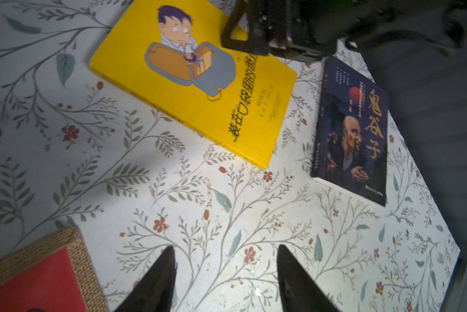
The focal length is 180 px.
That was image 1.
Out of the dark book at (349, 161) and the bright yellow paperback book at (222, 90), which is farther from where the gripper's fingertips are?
the dark book
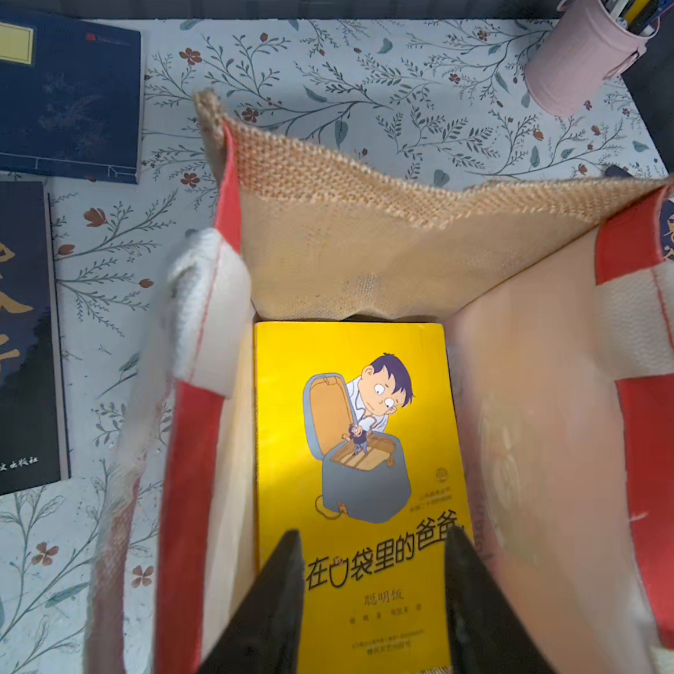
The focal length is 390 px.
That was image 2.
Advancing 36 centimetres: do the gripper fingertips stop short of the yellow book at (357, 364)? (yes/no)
no
